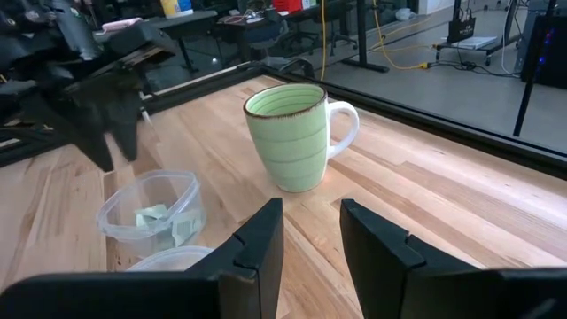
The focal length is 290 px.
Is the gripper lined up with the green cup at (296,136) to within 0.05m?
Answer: yep
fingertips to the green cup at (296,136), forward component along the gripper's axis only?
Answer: about 0.179m
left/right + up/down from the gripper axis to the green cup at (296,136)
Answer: 0.003m to the left / 0.022m down
